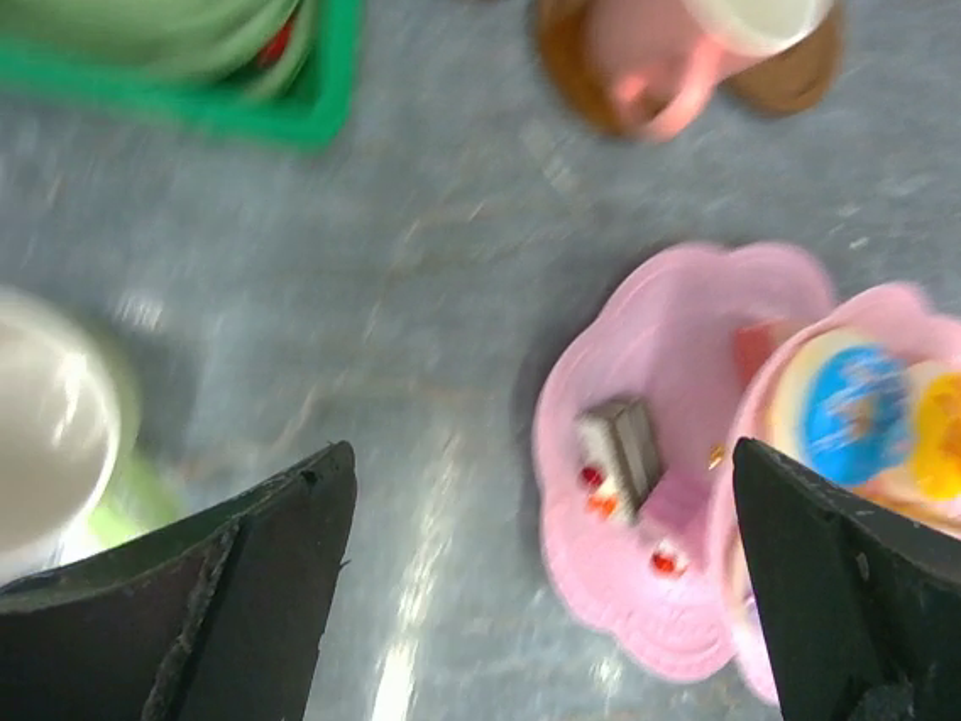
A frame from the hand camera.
the brown saucer at 784,85 horizontal side vs hand: right
the brown saucer at 784,85 offset from fingertips along pointing direction: 32.5cm
the pink mug at 670,29 horizontal side vs hand: right
the pink mug at 670,29 forward distance from tips along the approach axis: 21.6cm
